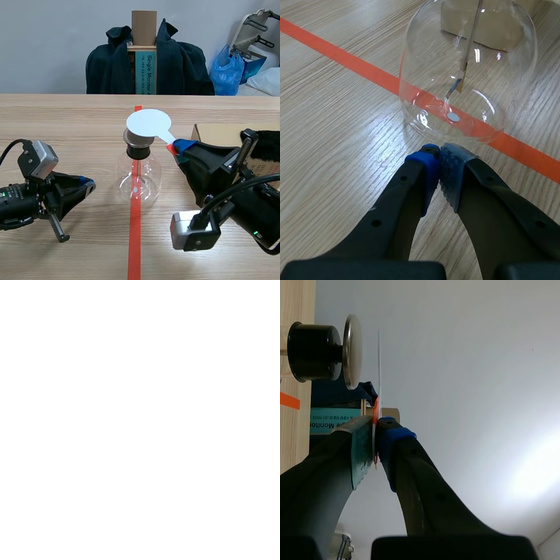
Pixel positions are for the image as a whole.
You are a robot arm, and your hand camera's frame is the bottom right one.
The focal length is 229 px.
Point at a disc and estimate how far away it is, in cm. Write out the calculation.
Position in the image: (352, 351)
Opposite edges: (352, 314), (352, 389)
Size in pixels = 389 − 314 = 75 px
True size ≈ 4.7 cm
Depth = focal length × true size / size in pixels = 229 × 4.7 / 75 = 14.4 cm
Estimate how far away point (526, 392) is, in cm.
108.1
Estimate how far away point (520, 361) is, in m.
0.993
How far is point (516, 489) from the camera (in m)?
1.575
